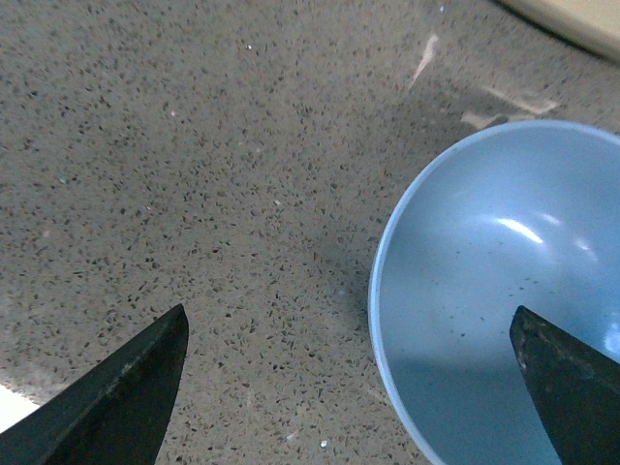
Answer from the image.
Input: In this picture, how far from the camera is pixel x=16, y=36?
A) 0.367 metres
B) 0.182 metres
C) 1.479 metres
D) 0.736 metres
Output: B
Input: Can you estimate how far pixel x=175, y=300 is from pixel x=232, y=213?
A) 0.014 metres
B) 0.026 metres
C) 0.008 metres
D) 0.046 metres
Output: D
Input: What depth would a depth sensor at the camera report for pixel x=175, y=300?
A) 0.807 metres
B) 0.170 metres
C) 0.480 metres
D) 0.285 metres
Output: B
